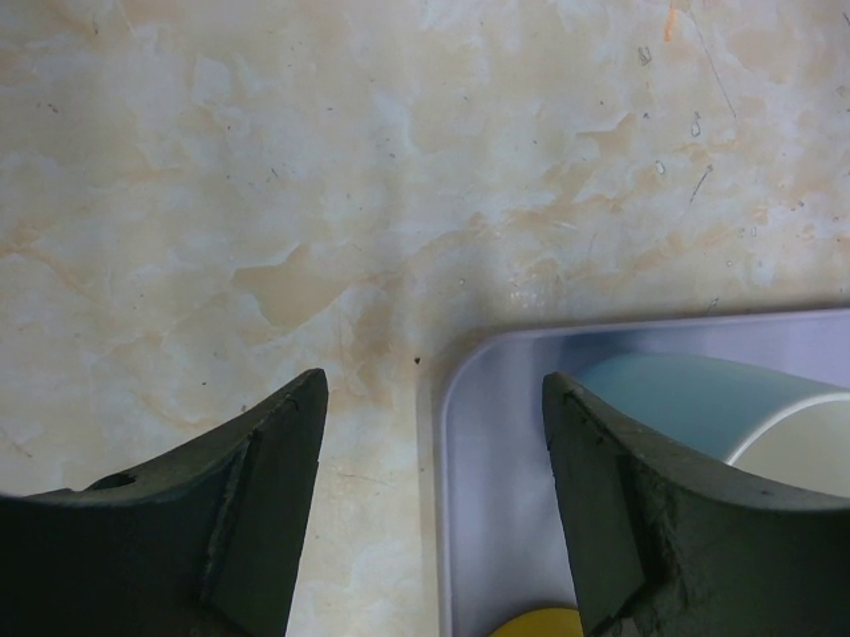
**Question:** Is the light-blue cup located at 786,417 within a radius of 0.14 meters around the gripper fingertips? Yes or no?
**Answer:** yes

